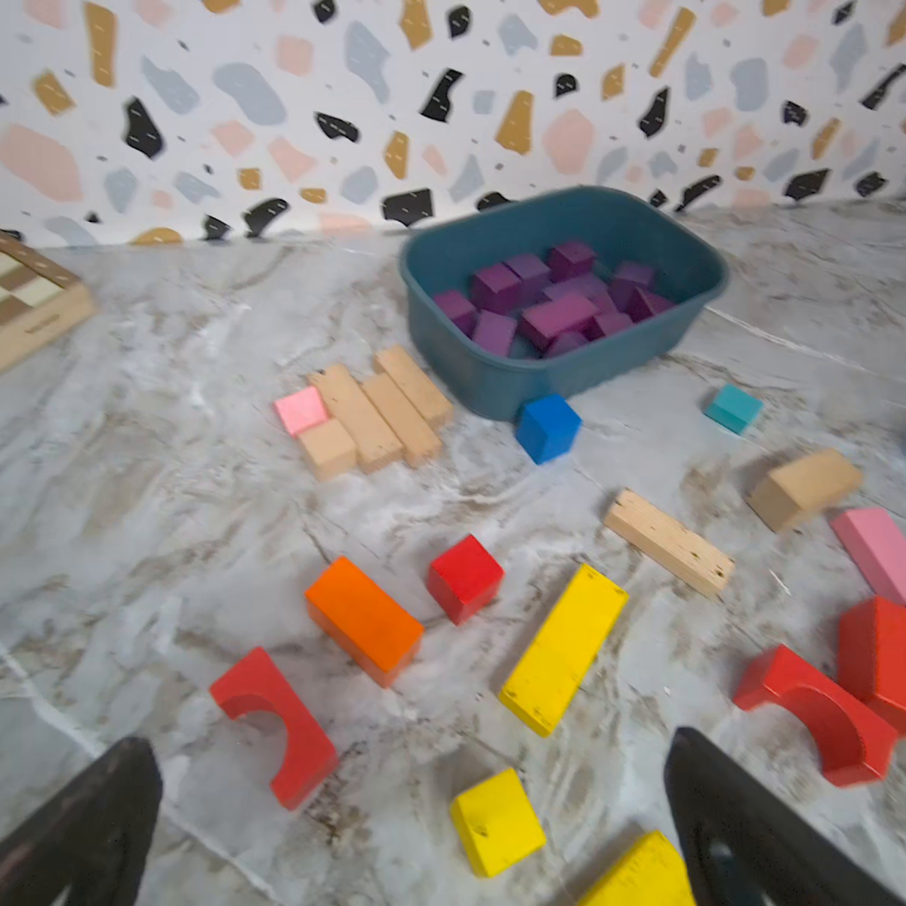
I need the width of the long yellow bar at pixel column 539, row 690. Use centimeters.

Approx. 2.9 cm.

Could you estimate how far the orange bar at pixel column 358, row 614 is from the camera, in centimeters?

Approx. 24.9 cm.

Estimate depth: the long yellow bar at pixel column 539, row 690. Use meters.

Approx. 0.248 m.

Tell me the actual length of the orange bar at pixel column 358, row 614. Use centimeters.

Approx. 5.8 cm.

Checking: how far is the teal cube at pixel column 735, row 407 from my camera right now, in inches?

Approx. 14.7 in.

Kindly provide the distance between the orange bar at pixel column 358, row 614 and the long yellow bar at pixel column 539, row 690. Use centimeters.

Approx. 9.5 cm.

